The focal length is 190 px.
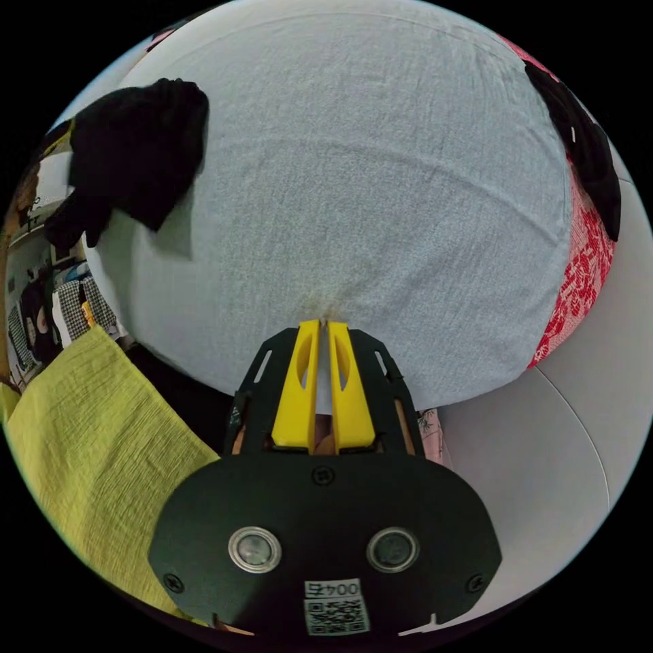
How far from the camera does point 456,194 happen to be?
0.121 m

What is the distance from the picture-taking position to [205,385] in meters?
0.290

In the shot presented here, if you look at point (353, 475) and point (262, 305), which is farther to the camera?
point (262, 305)

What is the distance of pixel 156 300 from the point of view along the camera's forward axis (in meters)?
0.221

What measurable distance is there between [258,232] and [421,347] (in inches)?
8.26

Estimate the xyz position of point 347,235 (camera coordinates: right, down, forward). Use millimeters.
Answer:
(19, -87, 157)

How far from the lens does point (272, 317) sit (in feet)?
0.670

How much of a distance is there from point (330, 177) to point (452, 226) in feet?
0.391

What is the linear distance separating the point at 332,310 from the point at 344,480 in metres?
0.160

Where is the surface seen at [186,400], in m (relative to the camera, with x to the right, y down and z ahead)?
(-0.240, 0.118, 0.260)

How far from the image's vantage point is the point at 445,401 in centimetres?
22.7

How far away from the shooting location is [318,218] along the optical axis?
0.503ft

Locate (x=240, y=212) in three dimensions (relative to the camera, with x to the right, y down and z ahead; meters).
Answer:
(-0.086, -0.120, 0.157)

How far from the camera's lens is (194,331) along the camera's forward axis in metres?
0.234

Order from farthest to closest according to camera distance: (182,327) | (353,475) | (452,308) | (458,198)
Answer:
(182,327), (452,308), (458,198), (353,475)

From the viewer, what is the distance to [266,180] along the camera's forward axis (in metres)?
0.141

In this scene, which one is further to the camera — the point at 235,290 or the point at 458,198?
the point at 235,290

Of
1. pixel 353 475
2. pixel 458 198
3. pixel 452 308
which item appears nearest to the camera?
pixel 353 475

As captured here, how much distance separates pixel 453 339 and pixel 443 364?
3.6 cm

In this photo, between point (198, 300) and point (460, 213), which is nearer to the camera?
point (460, 213)

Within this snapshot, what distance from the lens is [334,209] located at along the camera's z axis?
5.81 inches

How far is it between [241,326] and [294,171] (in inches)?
7.03

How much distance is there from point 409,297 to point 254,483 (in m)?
0.184
